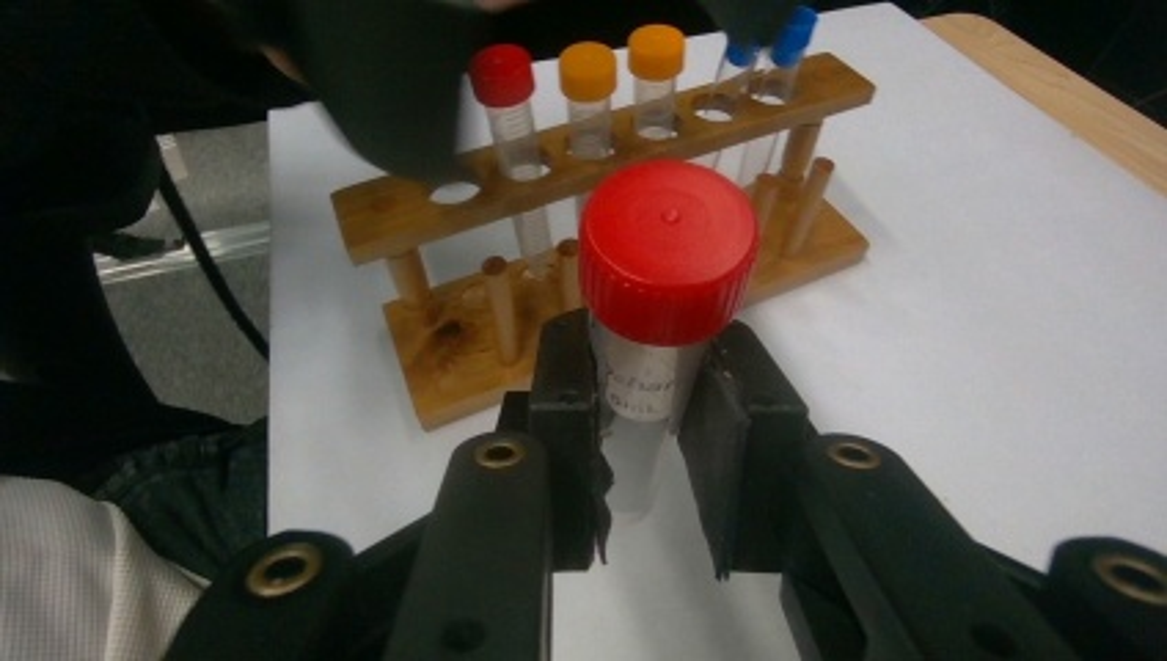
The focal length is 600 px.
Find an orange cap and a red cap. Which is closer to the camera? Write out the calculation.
Orange cap: at (659, 39), depth: about 21.6 cm
Red cap: at (670, 227), depth: about 6.6 cm
Comparison: 6.6 < 21.6
Closer to the camera: red cap
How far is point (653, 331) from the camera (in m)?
0.068
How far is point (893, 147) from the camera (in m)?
0.380
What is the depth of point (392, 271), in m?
0.247
